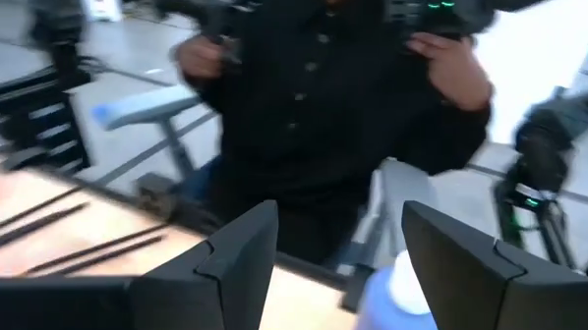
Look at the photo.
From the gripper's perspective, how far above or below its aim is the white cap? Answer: Down 6.8 cm.
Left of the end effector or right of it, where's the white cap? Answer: Right.
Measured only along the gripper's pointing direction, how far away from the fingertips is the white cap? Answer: ~4.0 cm.
